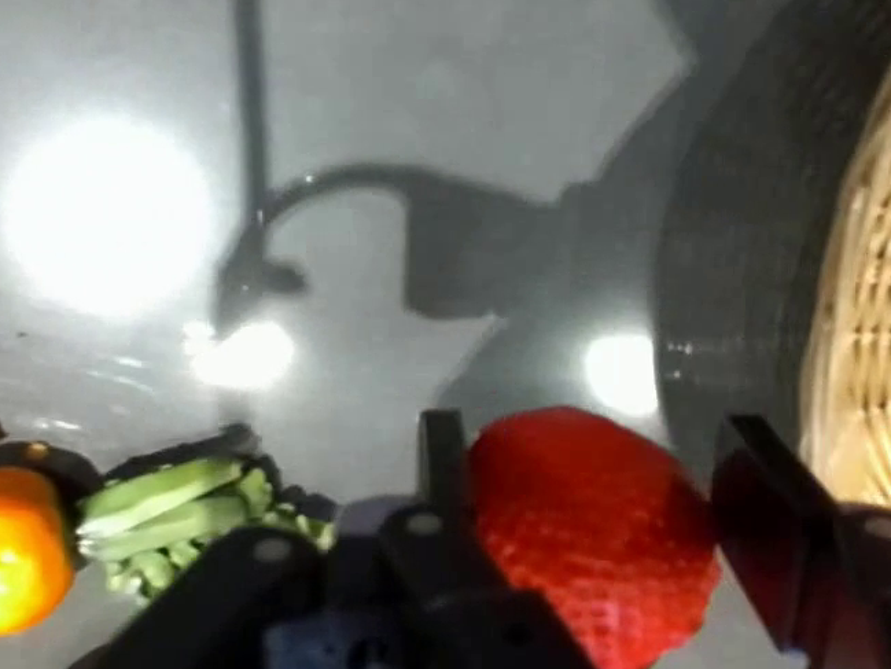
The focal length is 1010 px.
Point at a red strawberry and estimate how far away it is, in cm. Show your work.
Position in the image: (596, 529)
Edge pixels: (494, 423), (699, 626)
Apparent size = sqrt((699 - 494)**2 + (626 - 423)**2) = 289 px
Physical size ~ 4.4 cm
Distance from the camera = focal length * physical size / apparent size = 1010 * 4.4 / 289 = 15.4 cm
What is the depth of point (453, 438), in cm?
15.3
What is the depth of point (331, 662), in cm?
11.5
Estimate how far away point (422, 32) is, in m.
0.248
